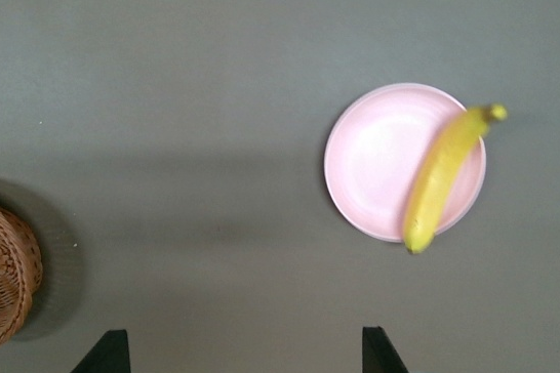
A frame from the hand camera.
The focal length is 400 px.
To be level with the pink plate near x=380, y=137, the gripper must still advance 35.3 centimetres.
Compared with the jaws, the pink plate near x=380, y=137 is off to the right.
The lateral correction needed for the banana near x=460, y=136 is to the right.
The forward distance from the fingertips along the gripper's axis to the banana near x=460, y=136 is 29.9 centimetres.
